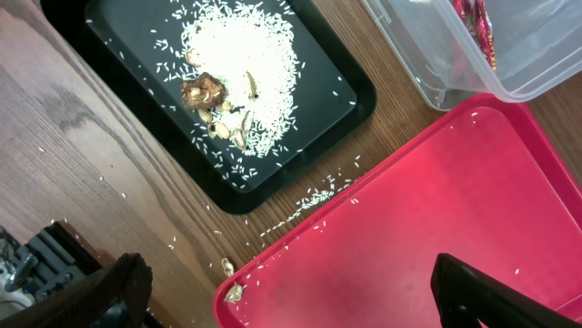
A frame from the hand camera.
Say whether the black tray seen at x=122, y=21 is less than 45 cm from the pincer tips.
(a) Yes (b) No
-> (a) Yes
